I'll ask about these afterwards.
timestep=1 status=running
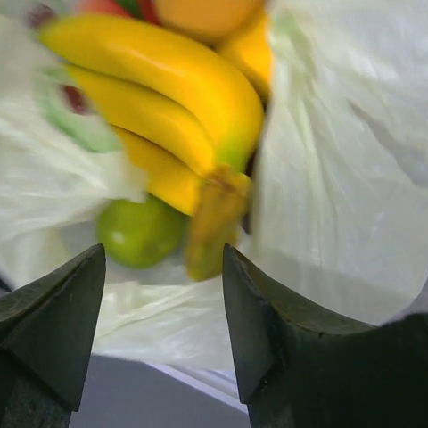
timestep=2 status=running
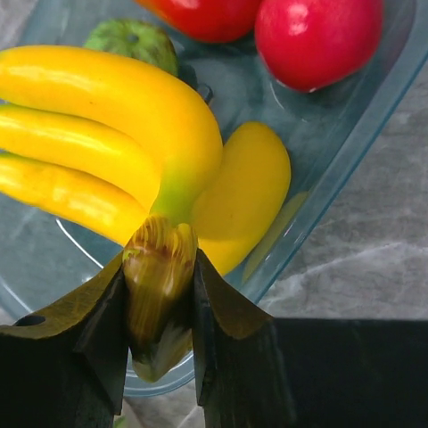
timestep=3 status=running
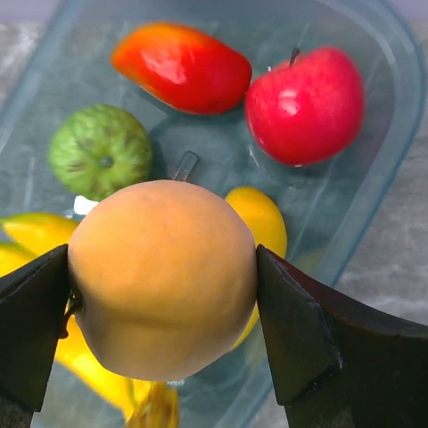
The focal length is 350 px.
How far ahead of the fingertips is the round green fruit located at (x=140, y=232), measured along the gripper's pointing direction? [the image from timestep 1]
That'd be 3.2 inches.
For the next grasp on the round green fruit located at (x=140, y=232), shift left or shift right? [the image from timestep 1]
Left!
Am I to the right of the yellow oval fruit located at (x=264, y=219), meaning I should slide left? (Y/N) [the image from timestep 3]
N.
